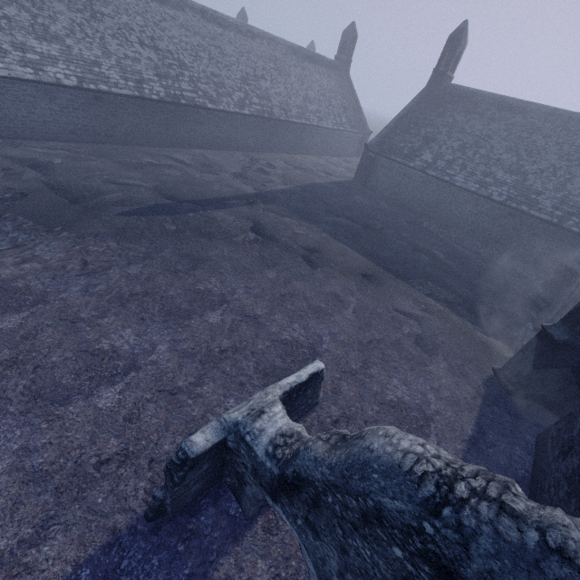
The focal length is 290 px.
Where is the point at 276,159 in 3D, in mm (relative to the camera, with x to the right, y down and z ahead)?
(-1210, -12058, 26703)

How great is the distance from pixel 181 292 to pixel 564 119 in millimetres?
29213

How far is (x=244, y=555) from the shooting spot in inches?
182

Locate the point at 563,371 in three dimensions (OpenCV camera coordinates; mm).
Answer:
(7957, 2362, 8445)

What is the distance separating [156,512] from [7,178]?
1486cm

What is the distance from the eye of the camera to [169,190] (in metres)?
15.2

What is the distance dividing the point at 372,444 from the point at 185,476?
2867 millimetres

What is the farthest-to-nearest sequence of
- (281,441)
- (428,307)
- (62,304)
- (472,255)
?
(472,255) > (428,307) > (62,304) > (281,441)

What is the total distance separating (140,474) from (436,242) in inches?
767

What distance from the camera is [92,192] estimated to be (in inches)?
512

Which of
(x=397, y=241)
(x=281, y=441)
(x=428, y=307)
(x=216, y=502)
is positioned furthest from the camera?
(x=397, y=241)

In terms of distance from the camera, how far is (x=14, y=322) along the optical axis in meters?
6.91

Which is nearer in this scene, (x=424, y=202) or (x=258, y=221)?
(x=258, y=221)

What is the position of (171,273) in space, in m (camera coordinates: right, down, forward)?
(-4.00, -0.57, 9.80)

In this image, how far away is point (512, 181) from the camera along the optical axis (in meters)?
20.4

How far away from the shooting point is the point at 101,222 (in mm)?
11242

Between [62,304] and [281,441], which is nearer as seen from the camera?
[281,441]

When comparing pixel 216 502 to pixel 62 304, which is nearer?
pixel 216 502

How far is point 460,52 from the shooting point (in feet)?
80.6

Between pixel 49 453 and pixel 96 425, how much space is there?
746mm

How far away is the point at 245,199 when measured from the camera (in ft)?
54.9

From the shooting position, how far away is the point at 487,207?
822 inches

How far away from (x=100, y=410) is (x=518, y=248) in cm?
2510
